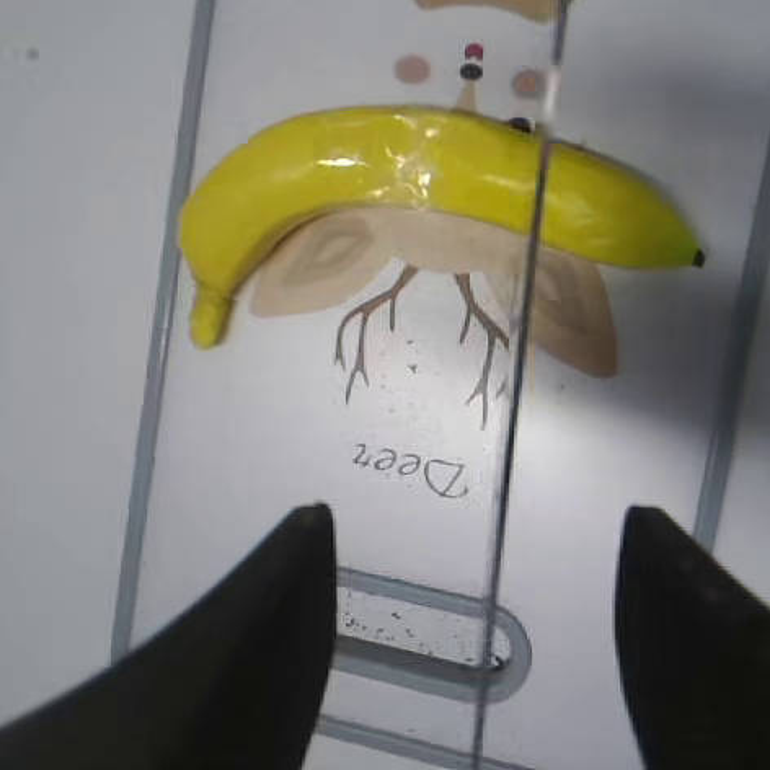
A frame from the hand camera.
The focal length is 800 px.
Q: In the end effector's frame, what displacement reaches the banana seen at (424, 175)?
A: Left: 15 millimetres, then up: 36 millimetres, then forward: 167 millimetres
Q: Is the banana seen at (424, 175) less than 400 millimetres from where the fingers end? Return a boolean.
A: True
